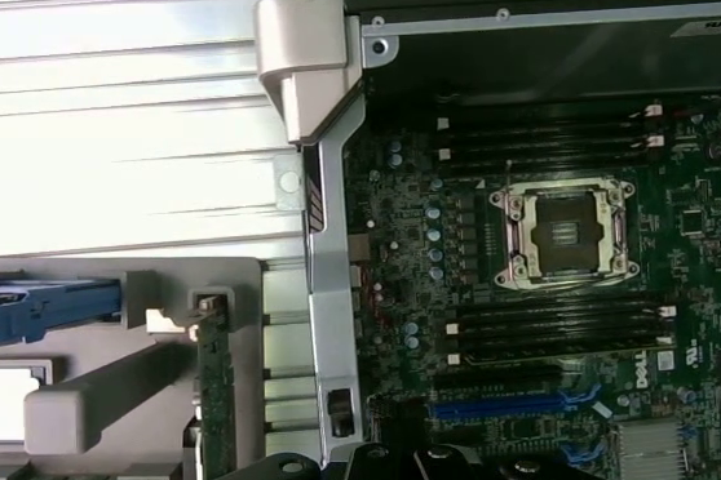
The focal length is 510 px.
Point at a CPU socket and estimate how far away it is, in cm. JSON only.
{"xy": [566, 239], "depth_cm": 34.9}
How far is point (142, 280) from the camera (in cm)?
34.4
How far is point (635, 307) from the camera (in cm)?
35.2
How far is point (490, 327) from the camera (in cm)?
35.0
